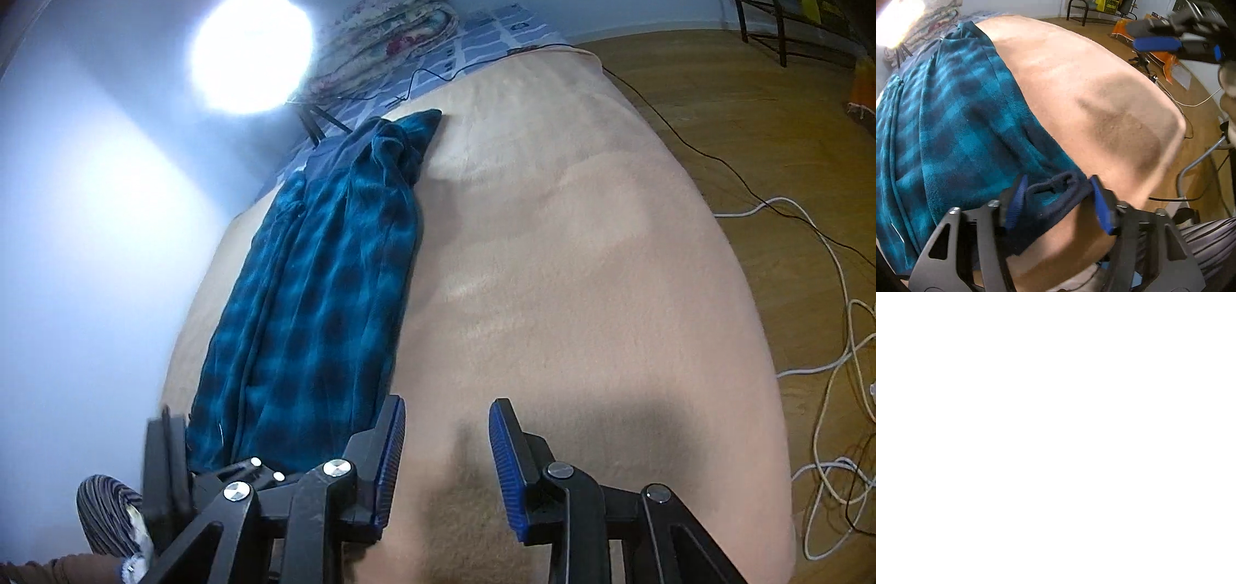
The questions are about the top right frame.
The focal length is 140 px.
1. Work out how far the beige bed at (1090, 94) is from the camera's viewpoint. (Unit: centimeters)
17.0
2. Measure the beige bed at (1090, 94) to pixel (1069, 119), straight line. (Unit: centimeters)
5.5
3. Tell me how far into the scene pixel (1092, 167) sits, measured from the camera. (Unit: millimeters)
125
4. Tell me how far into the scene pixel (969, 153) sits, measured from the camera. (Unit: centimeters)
10.9
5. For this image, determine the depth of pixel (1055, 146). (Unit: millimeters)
126
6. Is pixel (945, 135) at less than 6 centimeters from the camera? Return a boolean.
false
